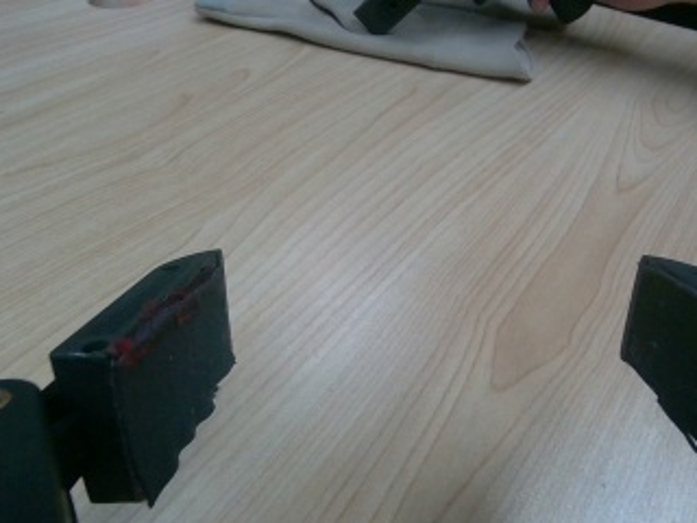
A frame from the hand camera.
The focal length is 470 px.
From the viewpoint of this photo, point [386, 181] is 0.22 meters away.
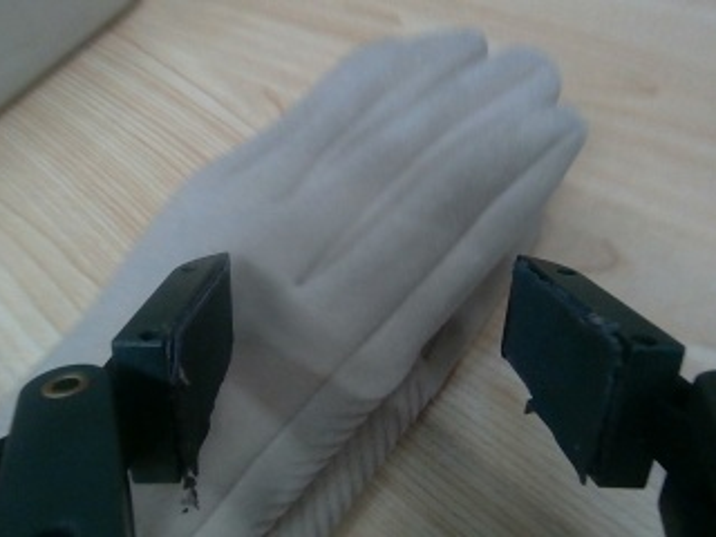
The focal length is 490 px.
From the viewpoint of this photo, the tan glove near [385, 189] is 0.10 meters away.
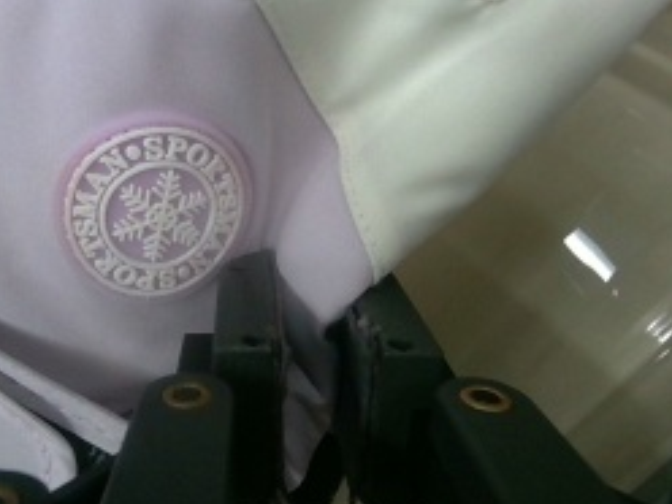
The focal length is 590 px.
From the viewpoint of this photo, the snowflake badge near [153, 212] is 0.08 meters away.
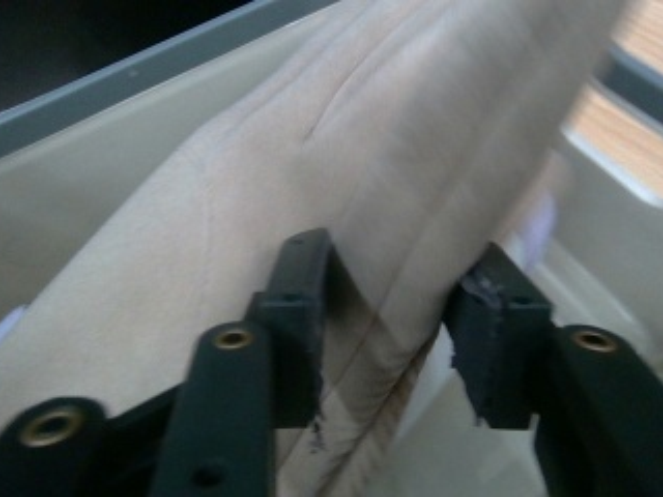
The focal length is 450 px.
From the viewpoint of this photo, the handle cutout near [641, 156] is 0.22 meters away.
